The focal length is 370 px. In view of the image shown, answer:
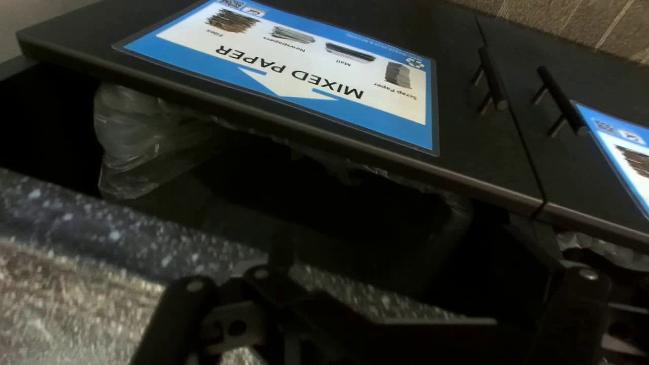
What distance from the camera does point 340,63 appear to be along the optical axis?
0.40 metres

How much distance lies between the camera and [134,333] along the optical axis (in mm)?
191

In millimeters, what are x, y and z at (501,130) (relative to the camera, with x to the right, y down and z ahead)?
(178, -55, 376)

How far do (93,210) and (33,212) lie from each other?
0.97 inches

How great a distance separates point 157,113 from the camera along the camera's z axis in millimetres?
368

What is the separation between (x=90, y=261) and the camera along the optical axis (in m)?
0.17

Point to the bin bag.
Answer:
(134, 144)

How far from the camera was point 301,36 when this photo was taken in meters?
0.43

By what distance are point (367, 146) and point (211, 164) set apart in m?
0.26

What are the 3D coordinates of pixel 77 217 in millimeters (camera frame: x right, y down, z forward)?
(-119, 16, 179)

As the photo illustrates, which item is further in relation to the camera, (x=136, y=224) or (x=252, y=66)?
(x=252, y=66)

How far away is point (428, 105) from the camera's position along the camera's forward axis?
0.38 meters

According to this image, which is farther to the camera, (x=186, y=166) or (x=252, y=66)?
(x=186, y=166)

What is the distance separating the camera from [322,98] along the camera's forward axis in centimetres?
33.6

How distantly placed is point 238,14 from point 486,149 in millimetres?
312

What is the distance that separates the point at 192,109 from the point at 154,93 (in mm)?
32

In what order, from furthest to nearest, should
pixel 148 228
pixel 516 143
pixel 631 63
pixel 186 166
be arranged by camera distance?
pixel 631 63
pixel 186 166
pixel 516 143
pixel 148 228

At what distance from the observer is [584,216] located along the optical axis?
0.30 m
